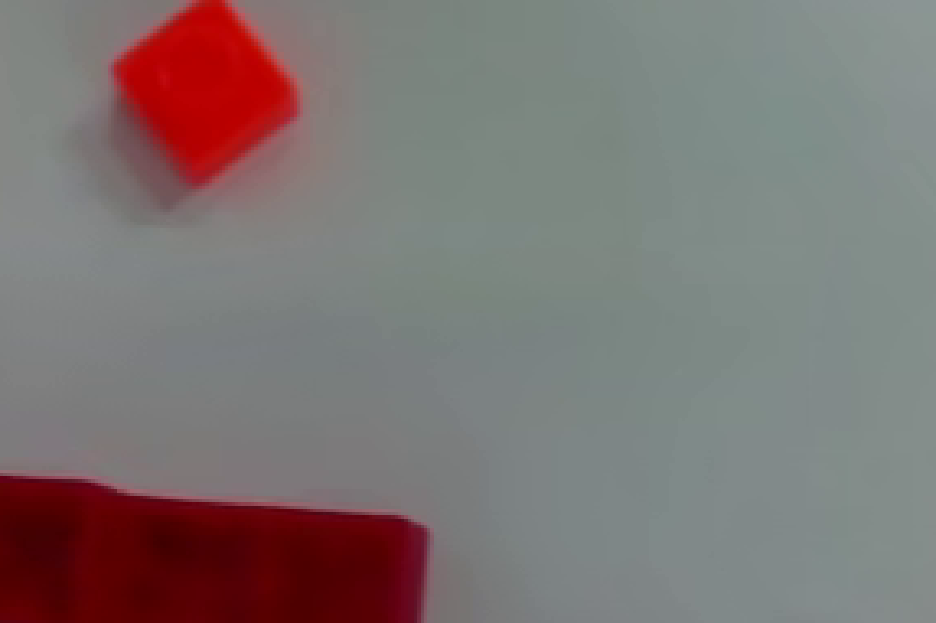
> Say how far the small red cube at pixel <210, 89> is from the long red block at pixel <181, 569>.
53 mm
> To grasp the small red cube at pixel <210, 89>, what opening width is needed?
16 mm
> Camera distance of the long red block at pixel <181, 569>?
208 mm
